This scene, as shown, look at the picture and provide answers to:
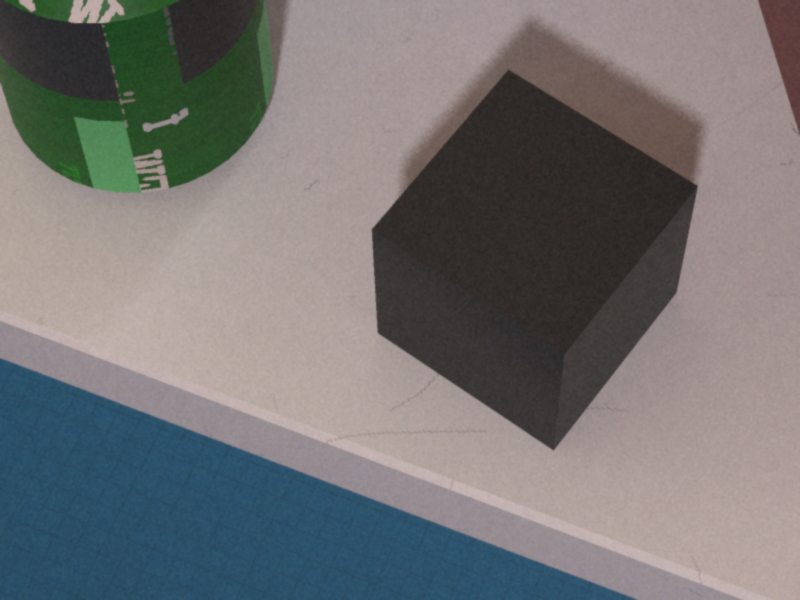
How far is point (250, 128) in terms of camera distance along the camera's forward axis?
1.966ft

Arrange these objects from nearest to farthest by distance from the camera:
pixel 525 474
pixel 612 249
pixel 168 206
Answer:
pixel 612 249
pixel 525 474
pixel 168 206

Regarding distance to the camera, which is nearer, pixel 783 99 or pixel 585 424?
pixel 585 424

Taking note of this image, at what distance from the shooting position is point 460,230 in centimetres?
53.3

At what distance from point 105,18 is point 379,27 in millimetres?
118

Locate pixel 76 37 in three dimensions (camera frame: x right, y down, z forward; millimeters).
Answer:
(-75, -61, 531)

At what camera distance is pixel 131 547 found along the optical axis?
1568 millimetres

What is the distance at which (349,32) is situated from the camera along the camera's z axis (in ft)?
2.046

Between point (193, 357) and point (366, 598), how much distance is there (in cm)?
98.7

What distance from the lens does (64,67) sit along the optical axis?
0.544 meters

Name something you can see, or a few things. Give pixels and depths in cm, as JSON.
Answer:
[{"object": "cube", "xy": [530, 257], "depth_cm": 52.9}]

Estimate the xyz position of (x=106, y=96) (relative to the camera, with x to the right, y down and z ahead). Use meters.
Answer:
(-0.071, -0.049, 0.553)

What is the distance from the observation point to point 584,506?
22.03 inches

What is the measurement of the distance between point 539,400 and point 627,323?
0.098 feet

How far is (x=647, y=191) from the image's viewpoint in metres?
0.537

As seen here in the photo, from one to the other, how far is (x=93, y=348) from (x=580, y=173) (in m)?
0.135

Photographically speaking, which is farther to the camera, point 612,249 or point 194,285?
point 194,285

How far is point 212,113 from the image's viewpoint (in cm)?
57.6
